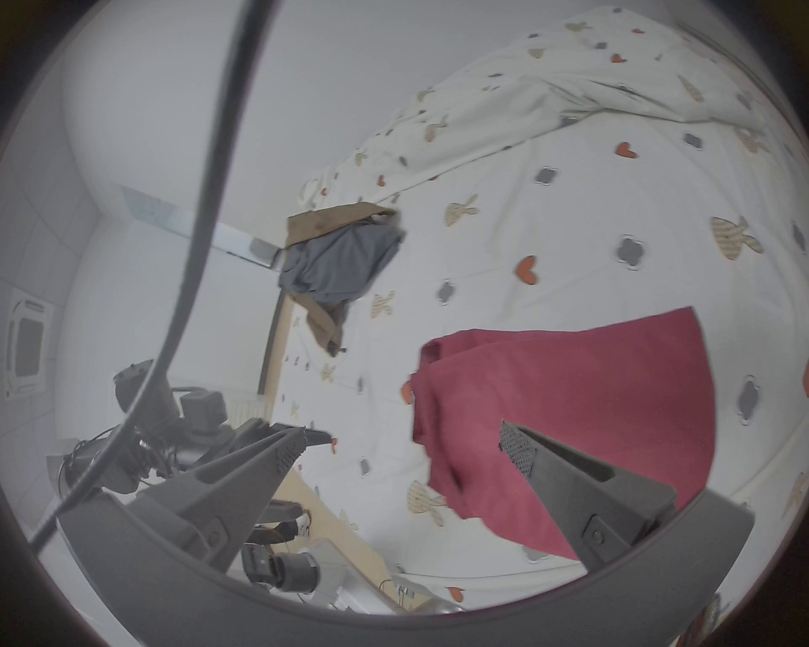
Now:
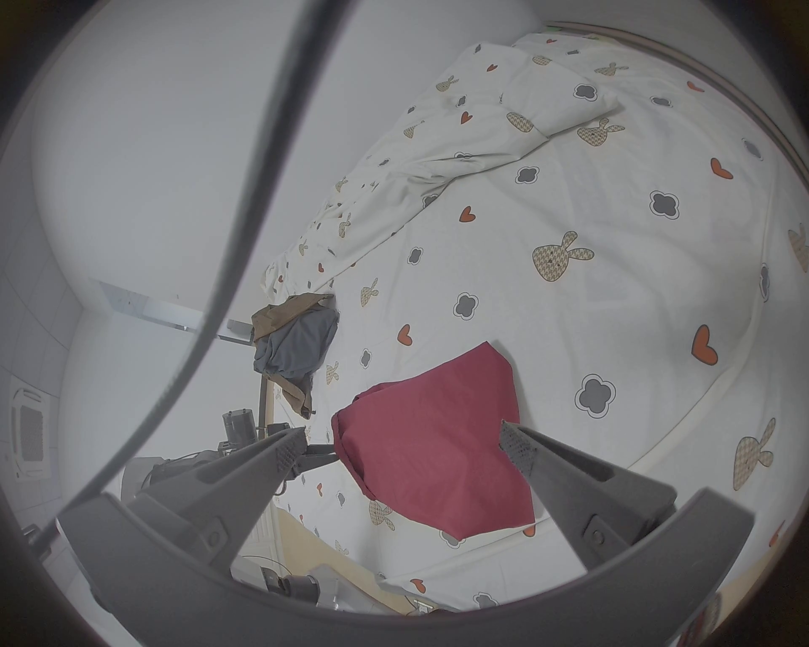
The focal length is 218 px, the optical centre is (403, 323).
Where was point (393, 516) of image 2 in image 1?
[445, 510]
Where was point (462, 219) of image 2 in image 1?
[618, 152]
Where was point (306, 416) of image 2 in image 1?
[332, 353]
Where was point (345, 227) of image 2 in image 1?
[437, 128]
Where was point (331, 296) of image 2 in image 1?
[394, 212]
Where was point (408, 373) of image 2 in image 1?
[525, 323]
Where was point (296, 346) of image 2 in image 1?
[340, 261]
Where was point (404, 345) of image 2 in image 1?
[523, 283]
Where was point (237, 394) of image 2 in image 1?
[249, 316]
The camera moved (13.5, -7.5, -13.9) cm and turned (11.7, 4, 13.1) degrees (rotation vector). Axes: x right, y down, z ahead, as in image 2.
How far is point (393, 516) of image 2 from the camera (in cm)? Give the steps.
Same point in image 1: (445, 510)
Lens distortion: too large to triangulate
Estimated depth: about 34.1 cm
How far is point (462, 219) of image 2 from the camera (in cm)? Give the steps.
Same point in image 1: (618, 152)
Lens distortion: too large to triangulate
Estimated depth: about 40.6 cm
